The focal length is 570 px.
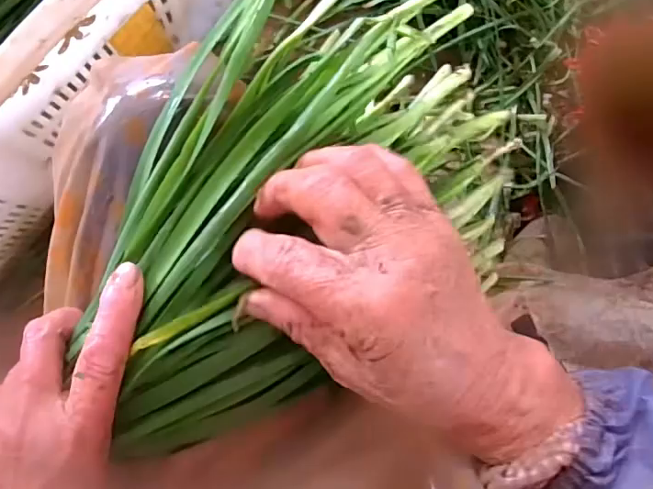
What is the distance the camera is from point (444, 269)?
0.212m

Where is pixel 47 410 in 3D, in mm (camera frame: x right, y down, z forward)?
(-120, 70, 214)

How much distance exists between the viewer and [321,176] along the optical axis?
21.6cm

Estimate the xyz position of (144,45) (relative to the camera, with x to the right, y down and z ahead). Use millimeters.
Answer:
(-154, -185, 467)

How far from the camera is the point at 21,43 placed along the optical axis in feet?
1.004

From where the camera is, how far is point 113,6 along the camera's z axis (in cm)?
38.8

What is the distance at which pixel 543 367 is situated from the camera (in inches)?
9.13

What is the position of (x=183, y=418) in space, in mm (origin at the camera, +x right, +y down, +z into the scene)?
(-67, 82, 250)

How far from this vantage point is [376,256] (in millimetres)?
206

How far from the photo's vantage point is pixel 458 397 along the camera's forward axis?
21.9cm

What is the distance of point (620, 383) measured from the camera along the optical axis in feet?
0.806

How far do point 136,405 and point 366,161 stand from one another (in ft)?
0.481

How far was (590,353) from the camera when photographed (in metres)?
0.443
